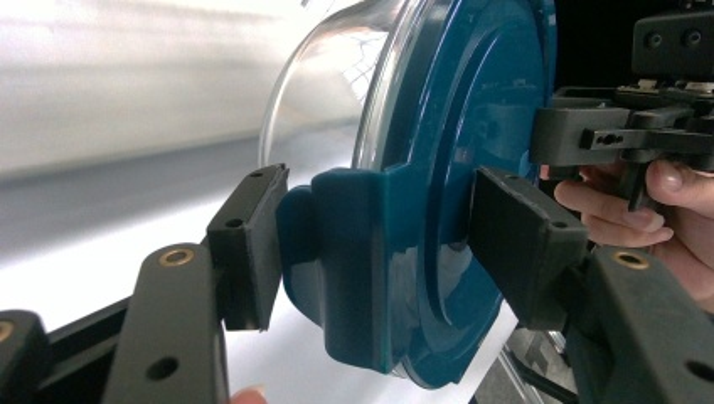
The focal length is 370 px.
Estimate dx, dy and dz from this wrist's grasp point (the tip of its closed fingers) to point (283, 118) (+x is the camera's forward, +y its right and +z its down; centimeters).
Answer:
(3.8, -3.4, -2.9)

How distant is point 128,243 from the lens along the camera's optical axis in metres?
0.23

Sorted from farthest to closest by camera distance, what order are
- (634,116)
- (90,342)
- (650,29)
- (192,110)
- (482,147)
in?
(192,110) → (650,29) → (634,116) → (482,147) → (90,342)

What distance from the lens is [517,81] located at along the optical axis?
0.453 feet

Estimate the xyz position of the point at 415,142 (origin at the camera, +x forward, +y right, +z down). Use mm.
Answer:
(86, 14, -14)

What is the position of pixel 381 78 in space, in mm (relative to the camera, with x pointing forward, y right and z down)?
(90, 6, -31)

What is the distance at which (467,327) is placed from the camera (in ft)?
0.47

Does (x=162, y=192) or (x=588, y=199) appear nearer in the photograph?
(x=588, y=199)

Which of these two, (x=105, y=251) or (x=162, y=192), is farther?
(x=162, y=192)

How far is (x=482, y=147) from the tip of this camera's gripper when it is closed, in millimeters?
41

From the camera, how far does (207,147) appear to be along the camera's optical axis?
0.29 metres

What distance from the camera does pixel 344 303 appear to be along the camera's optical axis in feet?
0.30

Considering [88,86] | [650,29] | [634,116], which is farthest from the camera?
[88,86]

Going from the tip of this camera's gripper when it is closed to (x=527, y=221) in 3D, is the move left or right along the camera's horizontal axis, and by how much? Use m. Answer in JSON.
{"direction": "right", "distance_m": 0.034}

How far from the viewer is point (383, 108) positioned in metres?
0.09

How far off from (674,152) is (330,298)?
0.18 meters

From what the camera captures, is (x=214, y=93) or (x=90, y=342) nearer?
(x=90, y=342)

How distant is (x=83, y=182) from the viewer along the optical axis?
225 mm

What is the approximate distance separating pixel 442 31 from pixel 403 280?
6.1cm

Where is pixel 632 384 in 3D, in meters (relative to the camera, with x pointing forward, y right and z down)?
(0.051, 0.038, 0.026)

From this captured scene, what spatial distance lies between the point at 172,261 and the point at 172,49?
280 mm

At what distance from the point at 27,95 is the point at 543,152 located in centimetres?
28.7

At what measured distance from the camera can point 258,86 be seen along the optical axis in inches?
13.01

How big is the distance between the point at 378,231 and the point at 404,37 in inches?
1.88

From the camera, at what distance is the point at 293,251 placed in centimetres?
9.6

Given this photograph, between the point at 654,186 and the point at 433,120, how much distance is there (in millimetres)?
153

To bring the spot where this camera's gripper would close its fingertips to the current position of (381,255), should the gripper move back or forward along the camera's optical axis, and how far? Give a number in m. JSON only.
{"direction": "back", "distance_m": 0.022}
